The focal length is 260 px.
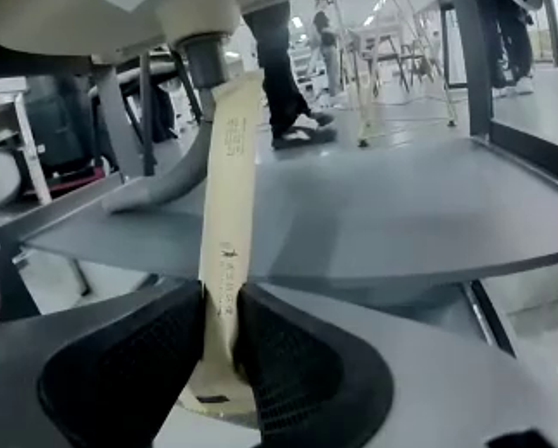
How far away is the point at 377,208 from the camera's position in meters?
0.225

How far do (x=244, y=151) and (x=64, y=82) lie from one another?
123.3 centimetres

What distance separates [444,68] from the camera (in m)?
1.840

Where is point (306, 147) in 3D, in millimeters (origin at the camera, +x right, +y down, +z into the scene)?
(114, -291, 1002)

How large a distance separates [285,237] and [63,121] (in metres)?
1.224

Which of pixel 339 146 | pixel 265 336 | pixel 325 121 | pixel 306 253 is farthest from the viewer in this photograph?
pixel 325 121

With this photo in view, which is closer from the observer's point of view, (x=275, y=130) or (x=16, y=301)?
(x=16, y=301)

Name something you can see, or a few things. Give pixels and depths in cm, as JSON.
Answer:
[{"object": "long flat beige handle", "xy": [228, 213], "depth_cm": 10.8}, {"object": "grey shelf", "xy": [427, 213], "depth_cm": 20.4}]

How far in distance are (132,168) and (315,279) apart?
484 mm

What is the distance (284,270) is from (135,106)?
1299 millimetres

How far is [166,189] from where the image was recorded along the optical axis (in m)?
0.274

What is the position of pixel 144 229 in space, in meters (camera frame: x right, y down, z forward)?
(-0.145, 0.011, 0.264)

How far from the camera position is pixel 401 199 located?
0.231 metres

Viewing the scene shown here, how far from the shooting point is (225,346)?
4.43 inches

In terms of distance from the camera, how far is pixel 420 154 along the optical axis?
12.55 inches

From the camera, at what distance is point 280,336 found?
0.303 ft

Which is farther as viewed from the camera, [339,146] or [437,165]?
[339,146]

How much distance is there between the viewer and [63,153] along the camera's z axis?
90.7cm
